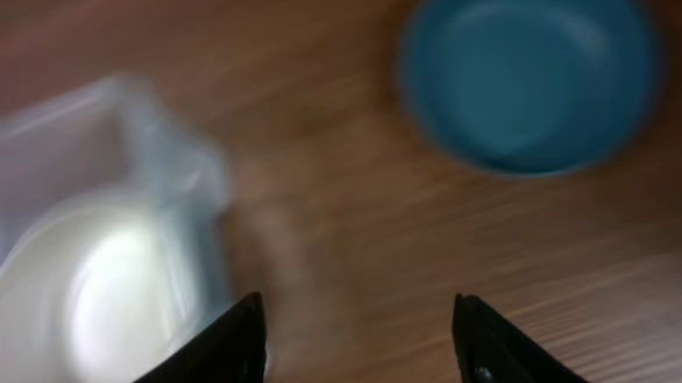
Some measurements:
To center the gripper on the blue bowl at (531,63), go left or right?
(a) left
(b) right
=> b
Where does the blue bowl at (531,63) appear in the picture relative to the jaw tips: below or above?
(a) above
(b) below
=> a
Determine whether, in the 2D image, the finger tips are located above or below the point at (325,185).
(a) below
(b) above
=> a
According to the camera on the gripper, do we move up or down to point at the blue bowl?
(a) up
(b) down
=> a
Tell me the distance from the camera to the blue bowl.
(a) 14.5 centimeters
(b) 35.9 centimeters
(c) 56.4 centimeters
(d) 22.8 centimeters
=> b
